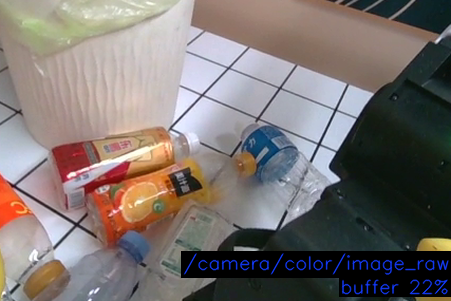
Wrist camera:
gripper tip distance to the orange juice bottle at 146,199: 36.2 cm
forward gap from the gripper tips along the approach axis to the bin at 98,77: 35.4 cm
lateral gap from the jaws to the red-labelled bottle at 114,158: 10.2 cm left
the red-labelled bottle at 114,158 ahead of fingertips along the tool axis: 32.8 cm
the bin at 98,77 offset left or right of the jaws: 11.6 cm left
